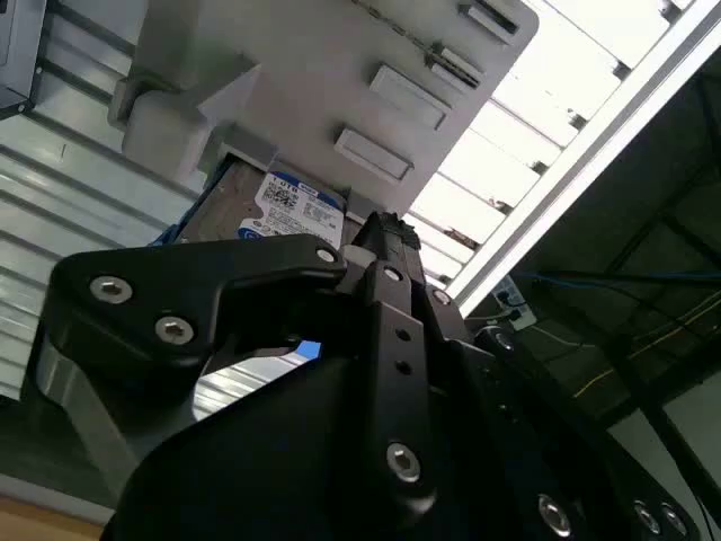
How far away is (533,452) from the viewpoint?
7.7cm

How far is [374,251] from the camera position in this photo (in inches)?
5.91

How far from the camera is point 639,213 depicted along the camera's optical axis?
1.208 m

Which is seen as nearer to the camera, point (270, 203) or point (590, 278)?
point (270, 203)

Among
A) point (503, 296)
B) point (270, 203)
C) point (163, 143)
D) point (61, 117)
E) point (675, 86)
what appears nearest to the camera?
point (163, 143)

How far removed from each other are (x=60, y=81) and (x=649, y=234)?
1367 millimetres

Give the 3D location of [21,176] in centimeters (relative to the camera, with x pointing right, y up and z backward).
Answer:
(-26.6, 7.3, -34.9)

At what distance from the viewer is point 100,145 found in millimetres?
334

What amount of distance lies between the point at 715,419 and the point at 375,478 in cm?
167.2

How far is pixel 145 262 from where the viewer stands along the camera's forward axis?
80 mm

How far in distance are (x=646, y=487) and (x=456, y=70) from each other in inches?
9.82

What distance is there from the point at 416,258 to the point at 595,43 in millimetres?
246

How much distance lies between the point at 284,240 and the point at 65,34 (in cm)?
29.5

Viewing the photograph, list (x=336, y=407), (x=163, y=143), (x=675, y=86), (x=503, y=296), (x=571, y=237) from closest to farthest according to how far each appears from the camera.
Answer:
(x=336, y=407), (x=163, y=143), (x=675, y=86), (x=571, y=237), (x=503, y=296)

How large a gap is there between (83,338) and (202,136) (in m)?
0.142

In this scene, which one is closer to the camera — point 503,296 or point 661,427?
point 661,427

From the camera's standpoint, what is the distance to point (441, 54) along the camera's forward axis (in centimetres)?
27.0

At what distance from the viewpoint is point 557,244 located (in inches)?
49.88

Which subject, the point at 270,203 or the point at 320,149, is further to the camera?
the point at 320,149

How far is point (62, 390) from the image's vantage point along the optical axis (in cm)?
7.0

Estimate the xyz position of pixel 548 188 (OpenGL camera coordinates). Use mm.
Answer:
(147, 62, -346)

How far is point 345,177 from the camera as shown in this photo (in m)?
0.334

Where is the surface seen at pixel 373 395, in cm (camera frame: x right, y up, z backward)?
(0.2, -2.1, -7.3)
